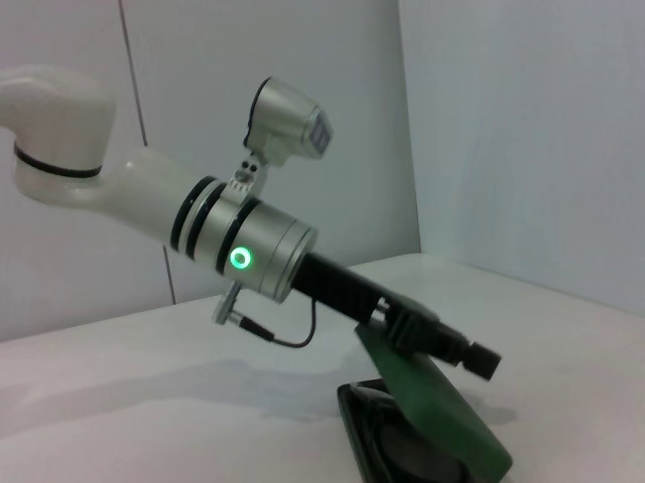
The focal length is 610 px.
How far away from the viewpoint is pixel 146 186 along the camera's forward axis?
0.388m

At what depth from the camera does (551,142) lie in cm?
61.5

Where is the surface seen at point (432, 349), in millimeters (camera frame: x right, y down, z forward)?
(66, 68, 391)

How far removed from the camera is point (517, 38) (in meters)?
0.628

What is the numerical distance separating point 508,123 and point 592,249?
165 mm

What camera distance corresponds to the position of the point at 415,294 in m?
0.731

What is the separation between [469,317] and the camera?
2.060ft

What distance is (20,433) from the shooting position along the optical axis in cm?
48.3

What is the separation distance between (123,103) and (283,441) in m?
0.471

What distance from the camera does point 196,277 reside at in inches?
32.14

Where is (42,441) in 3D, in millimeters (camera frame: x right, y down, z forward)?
(-217, 150, 467)

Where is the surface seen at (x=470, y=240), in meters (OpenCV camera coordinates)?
(0.182, -0.003, 0.789)

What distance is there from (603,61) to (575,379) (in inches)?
10.89

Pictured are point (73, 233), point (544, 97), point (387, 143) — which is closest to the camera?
point (544, 97)

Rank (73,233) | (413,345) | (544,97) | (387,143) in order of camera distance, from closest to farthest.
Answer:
(413,345), (544,97), (73,233), (387,143)

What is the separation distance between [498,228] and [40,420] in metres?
0.517

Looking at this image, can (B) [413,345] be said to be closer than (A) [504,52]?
Yes

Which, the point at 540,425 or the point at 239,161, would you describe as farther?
the point at 239,161

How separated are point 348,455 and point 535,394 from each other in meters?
0.151

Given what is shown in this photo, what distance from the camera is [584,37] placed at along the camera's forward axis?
1.808ft

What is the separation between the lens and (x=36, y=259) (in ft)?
2.387

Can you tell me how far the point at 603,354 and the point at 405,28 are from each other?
1.636 ft

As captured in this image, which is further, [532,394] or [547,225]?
[547,225]
